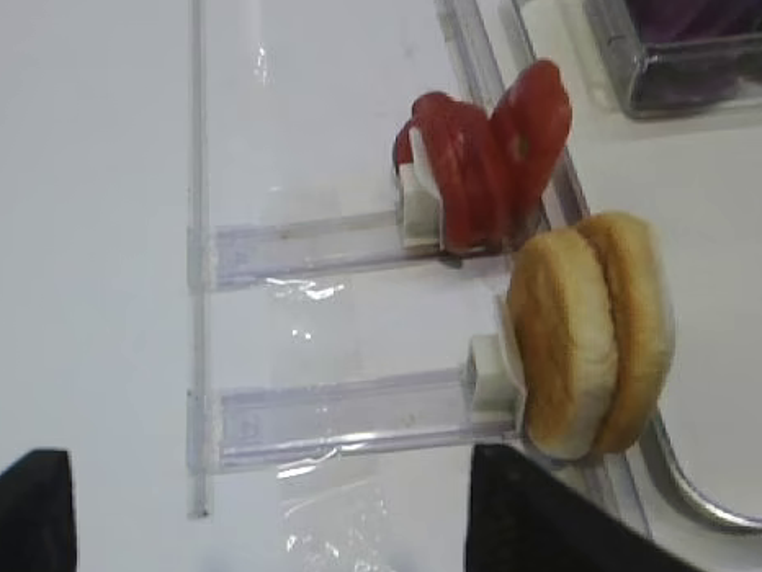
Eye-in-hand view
The straight-line distance between the gripper tips and the bun halves at (591,357) is 8 inches.
The in-plane displacement between the gripper axis and the tomato slices at (486,143) amounts to 4 inches to the right and 0 inches up.
Measured along the approach axis, the fingertips are short of the tomato slices at (486,143) by 11 inches.
